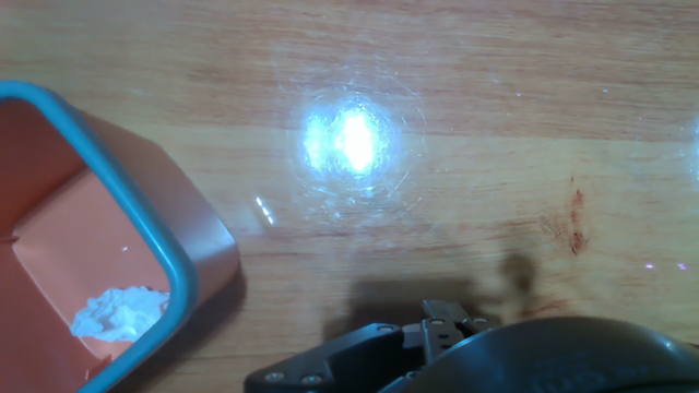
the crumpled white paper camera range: 37.3 cm.
